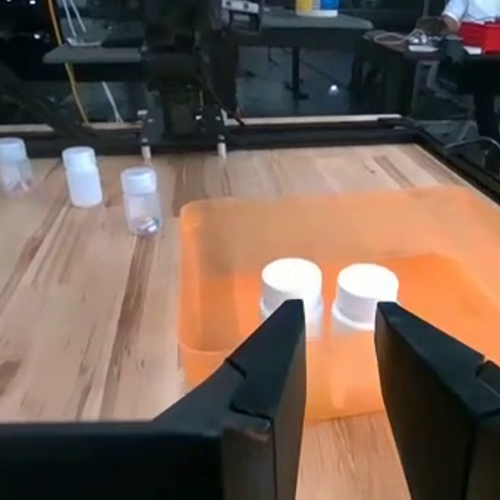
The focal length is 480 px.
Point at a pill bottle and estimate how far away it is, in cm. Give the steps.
Position in the image: (8, 147)
Edges: (6, 137), (20, 194)
Span in pixels = √((20 - 6)² + (194 - 137)²) = 59 px
Physical span ≈ 6.6 cm
Depth = focal length · physical span / span in pixels = 480 · 6.6 / 59 = 53.7 cm
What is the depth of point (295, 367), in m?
0.080
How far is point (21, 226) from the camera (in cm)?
48.0
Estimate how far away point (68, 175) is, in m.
0.512
